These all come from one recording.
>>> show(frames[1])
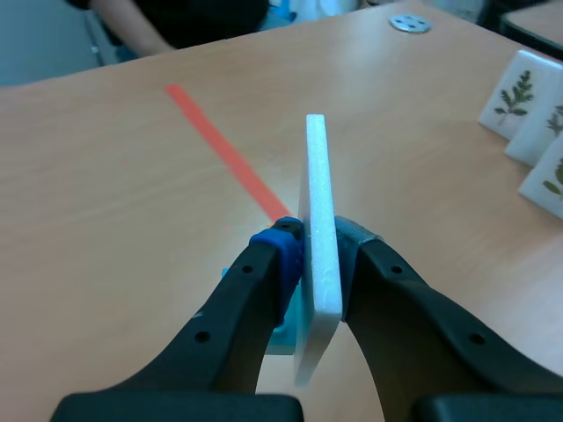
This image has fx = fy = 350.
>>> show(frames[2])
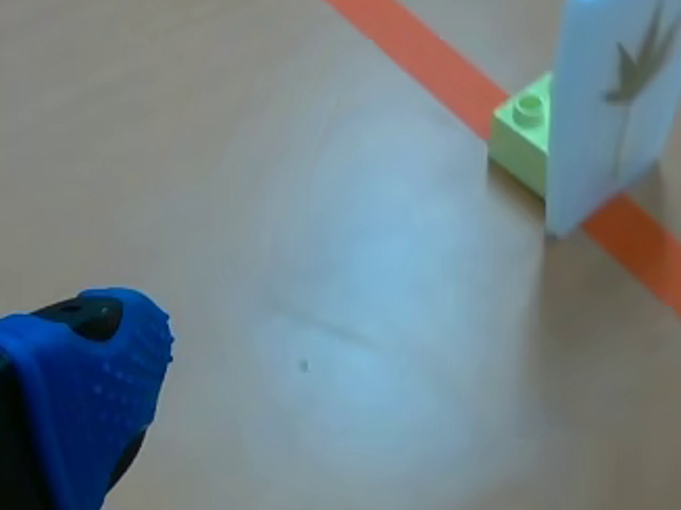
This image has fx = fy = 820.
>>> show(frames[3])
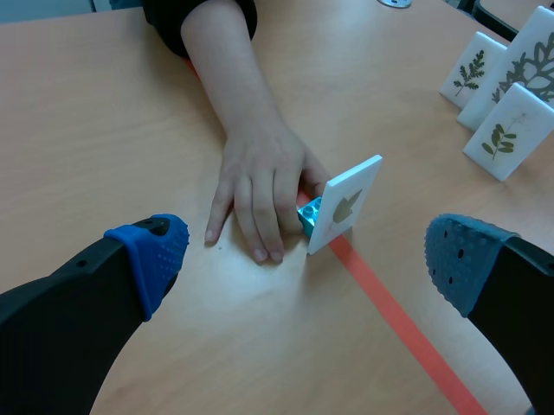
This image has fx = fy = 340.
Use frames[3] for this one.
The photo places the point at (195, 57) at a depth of 0.39 meters.
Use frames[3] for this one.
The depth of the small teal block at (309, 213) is 0.31 meters.
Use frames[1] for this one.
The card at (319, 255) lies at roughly 0.08 meters from the camera.
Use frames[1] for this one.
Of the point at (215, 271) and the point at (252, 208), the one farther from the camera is the point at (252, 208).
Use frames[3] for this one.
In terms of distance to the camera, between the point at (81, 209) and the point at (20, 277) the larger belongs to the point at (81, 209).
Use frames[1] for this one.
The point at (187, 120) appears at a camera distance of 0.41 meters.
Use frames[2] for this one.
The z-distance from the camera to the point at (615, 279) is 0.23 meters.
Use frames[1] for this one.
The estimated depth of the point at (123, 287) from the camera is 0.27 meters.
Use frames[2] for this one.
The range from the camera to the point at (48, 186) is 0.26 meters.
